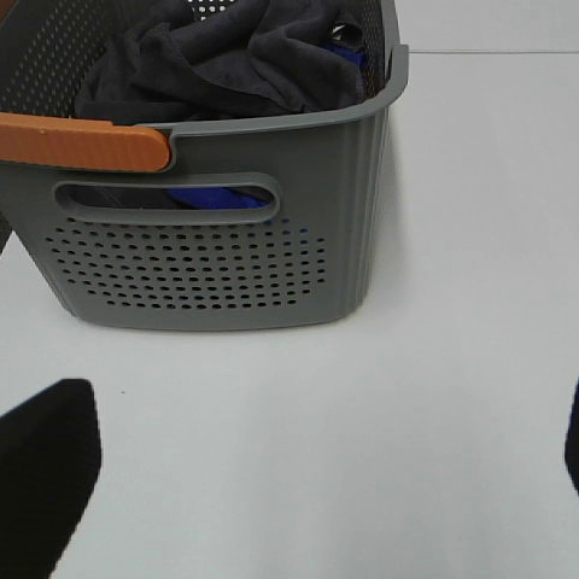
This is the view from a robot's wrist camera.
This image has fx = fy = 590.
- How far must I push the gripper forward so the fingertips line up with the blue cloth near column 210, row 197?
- 33.2 cm forward.
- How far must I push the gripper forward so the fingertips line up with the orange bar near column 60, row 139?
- 18.9 cm forward.
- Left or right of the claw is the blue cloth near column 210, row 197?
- Left, I think.
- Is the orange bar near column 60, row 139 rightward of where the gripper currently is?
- no
